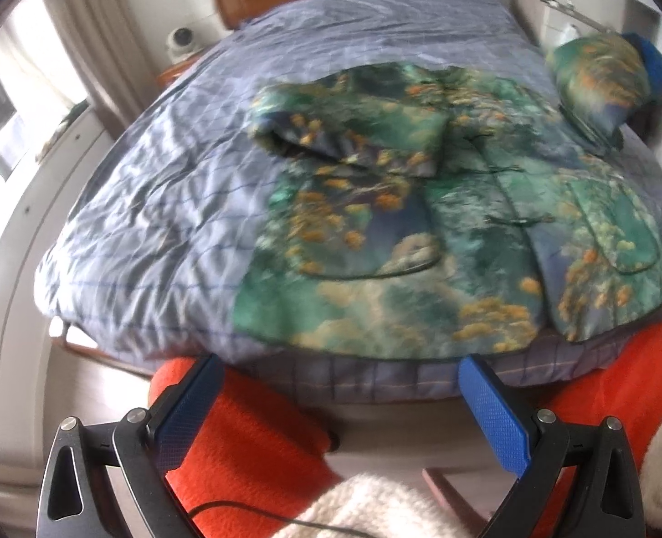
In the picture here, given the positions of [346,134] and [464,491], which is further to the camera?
[464,491]

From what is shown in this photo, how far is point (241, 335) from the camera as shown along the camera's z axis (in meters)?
0.276

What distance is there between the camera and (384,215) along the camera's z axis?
258 millimetres

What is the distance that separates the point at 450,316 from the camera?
21.2cm

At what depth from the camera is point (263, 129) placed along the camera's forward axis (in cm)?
30.5

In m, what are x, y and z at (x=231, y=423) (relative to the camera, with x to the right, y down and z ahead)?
(-0.098, 0.149, 0.232)

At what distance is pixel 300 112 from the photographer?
0.993ft

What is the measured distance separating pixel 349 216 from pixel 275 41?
1005 millimetres

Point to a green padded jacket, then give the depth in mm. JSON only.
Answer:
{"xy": [433, 229], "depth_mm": 243}

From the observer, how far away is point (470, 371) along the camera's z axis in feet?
0.316

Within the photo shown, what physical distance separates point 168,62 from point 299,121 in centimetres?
213.9

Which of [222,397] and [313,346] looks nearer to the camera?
[313,346]

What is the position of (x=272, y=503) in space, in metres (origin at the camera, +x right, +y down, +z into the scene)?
(-0.052, 0.199, 0.174)

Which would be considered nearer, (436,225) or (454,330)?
(454,330)

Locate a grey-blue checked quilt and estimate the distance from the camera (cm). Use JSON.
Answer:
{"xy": [169, 179], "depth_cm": 42.2}

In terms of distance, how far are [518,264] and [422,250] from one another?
9.3 cm

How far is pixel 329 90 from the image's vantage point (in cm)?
37.6

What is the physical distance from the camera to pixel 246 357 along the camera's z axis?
0.959 ft

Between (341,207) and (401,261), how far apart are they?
0.086 metres
